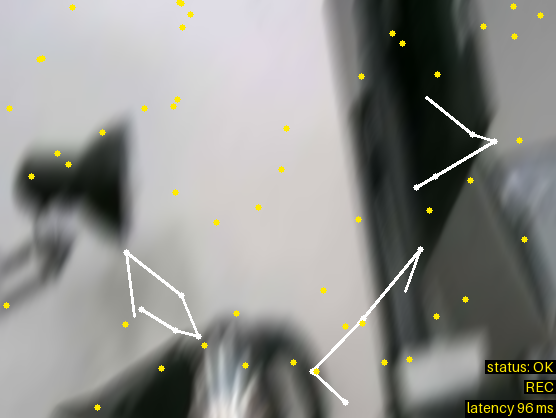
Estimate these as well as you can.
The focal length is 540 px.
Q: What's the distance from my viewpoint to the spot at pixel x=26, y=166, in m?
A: Relative to the camera, the spot at pixel x=26, y=166 sits at a depth of 0.72m.
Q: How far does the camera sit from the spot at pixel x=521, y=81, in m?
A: Seen from the camera, the spot at pixel x=521, y=81 lies at a depth of 3.18m.
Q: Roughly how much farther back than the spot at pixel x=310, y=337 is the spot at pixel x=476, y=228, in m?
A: The camera's distance to the spot at pixel x=476, y=228 is greater than its distance to the spot at pixel x=310, y=337 by 0.95m.
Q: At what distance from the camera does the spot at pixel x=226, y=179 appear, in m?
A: The camera sees the spot at pixel x=226, y=179 at a depth of 0.91m.
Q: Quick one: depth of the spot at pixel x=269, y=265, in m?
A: In camera coordinates, the spot at pixel x=269, y=265 has a depth of 0.87m.
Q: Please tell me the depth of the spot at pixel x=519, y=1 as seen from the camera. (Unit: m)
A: The range from the camera to the spot at pixel x=519, y=1 is 3.29m.
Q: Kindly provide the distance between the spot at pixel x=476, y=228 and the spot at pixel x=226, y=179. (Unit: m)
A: The actual distance between the spot at pixel x=476, y=228 and the spot at pixel x=226, y=179 is close to 1.17m.
